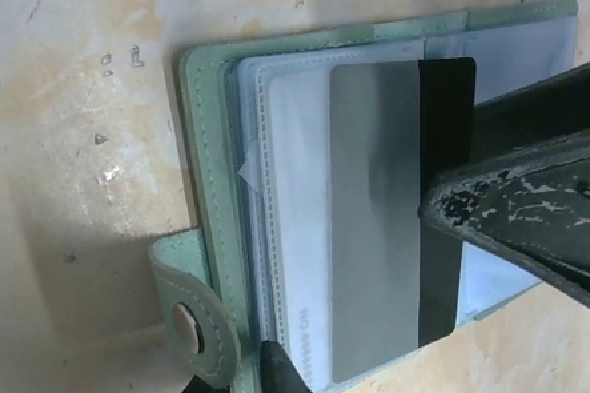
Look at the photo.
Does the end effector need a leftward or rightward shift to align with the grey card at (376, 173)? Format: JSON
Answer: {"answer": "right"}
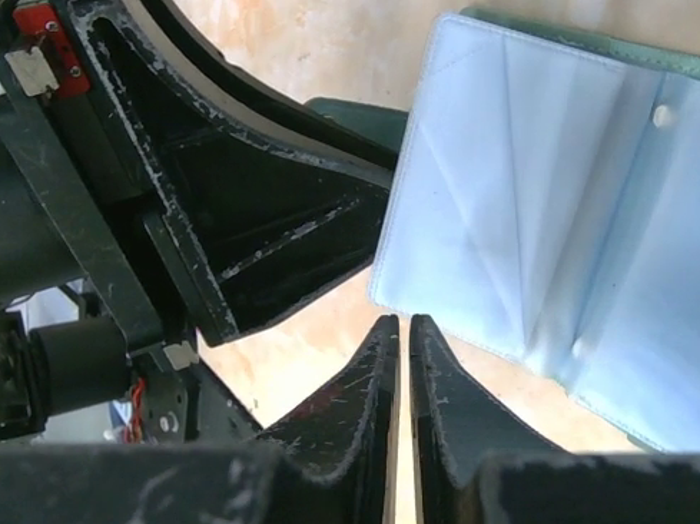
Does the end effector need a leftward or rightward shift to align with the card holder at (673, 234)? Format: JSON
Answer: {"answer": "right"}
